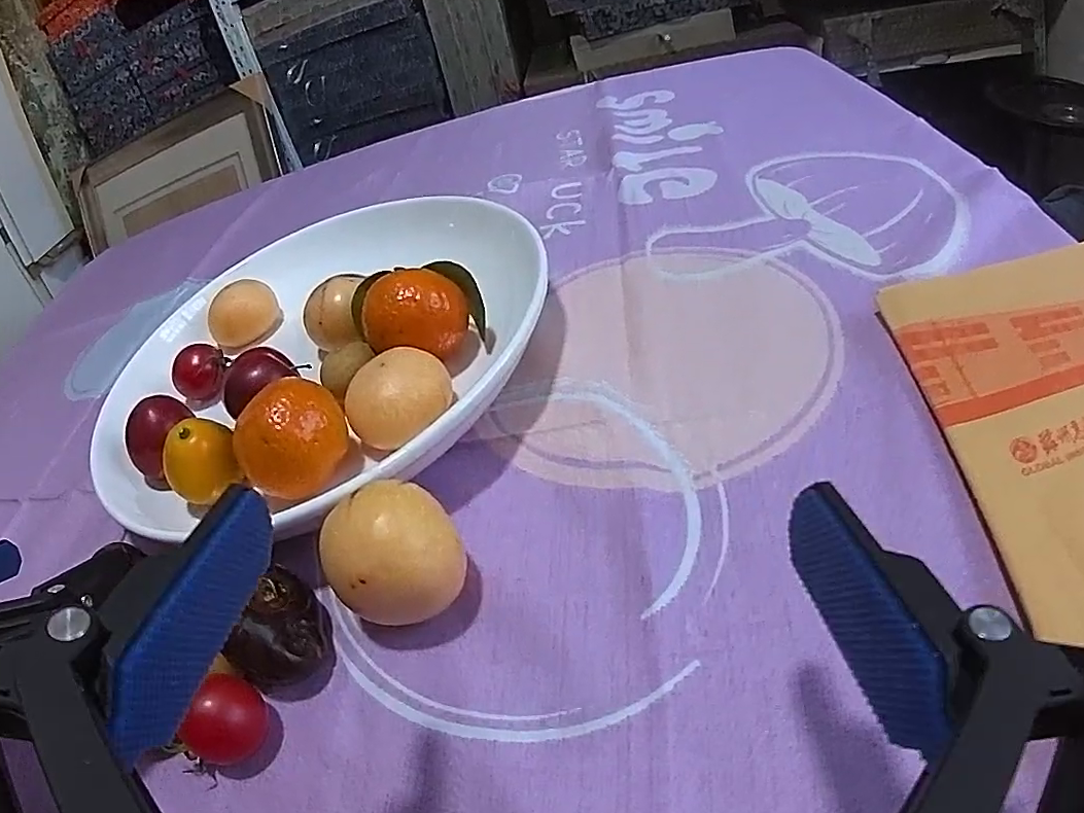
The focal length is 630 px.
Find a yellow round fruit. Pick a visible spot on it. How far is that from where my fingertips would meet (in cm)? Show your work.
Where the fingertips would meet: pixel (533, 488), depth: about 12.9 cm
Yellow round fruit: pixel (404, 386), depth: about 23.8 cm
Ahead = object depth - fingertip depth = 23.8 - 12.9 = 10.9 cm
Right of the fingertips: about -4.9 cm
Down from the fingertips: about -0.9 cm
Distance = sqrt(ahead^2 + right^2 + down^2) = sqrt(10.9^2 + (-4.9)^2 + (-0.9)^2) = 12.0 cm
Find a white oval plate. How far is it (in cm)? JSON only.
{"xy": [495, 243], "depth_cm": 33.6}
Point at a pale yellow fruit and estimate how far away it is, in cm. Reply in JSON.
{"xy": [392, 554], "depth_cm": 17.0}
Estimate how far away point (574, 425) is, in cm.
24.8
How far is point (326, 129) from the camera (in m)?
1.384
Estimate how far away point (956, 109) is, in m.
1.142
